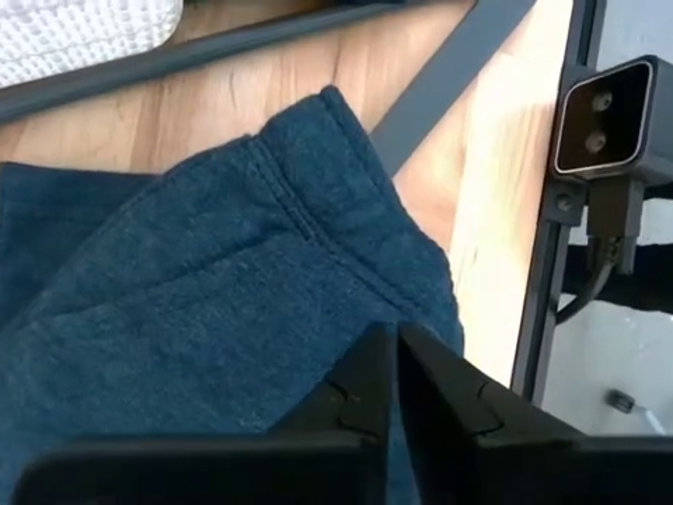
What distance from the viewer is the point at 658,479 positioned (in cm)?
3.5

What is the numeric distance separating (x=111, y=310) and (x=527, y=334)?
0.190m

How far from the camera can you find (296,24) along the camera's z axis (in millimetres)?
190

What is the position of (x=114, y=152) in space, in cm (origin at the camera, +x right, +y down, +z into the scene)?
(-8.9, -4.0, 18.3)

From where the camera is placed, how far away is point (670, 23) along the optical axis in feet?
4.243

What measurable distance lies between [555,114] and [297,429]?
22.9cm

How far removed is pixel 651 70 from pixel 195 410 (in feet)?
0.719

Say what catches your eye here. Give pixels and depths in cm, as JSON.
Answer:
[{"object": "navy cloth", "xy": [175, 323], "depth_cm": 15.6}]

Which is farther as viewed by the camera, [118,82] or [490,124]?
[490,124]

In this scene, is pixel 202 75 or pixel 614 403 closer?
pixel 202 75

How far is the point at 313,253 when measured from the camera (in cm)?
16.0

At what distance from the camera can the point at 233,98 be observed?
192 mm

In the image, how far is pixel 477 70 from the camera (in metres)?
0.208

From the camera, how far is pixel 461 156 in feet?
0.711

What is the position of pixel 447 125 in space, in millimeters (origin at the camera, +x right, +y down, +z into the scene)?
(52, -60, 213)

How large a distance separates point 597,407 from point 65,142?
4.789 feet

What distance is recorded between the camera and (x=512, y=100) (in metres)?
0.223

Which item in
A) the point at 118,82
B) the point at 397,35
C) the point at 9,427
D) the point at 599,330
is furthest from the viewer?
the point at 599,330
